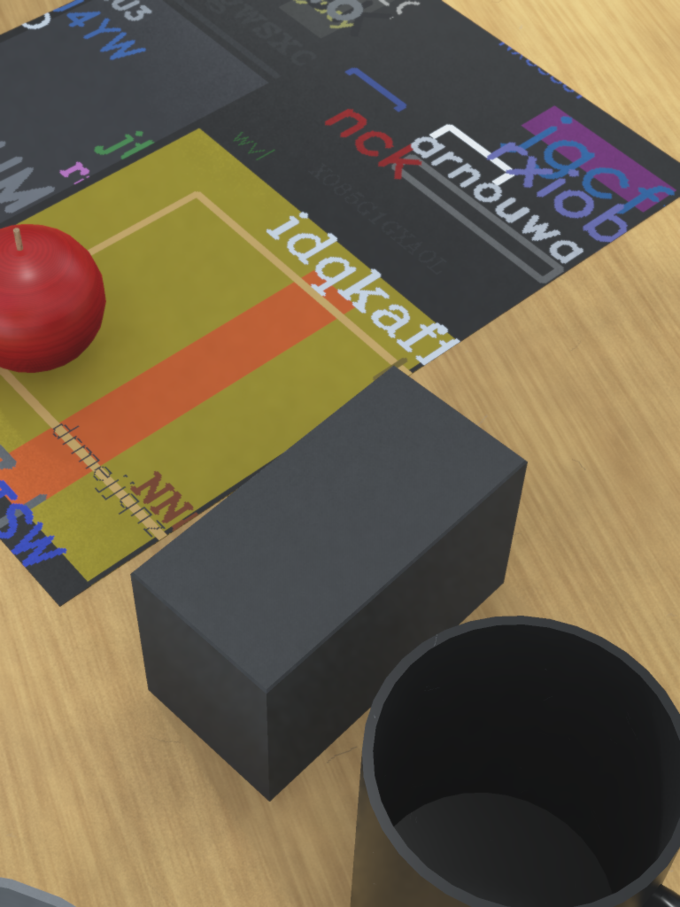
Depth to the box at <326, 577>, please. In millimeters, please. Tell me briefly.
It's about 492 mm away.
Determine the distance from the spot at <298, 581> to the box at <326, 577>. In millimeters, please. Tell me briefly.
9 mm or so.
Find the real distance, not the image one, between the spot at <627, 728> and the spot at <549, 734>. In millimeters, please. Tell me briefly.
About 40 mm.
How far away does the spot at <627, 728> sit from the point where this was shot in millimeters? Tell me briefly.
It's about 451 mm away.
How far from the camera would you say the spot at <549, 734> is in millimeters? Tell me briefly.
485 mm.
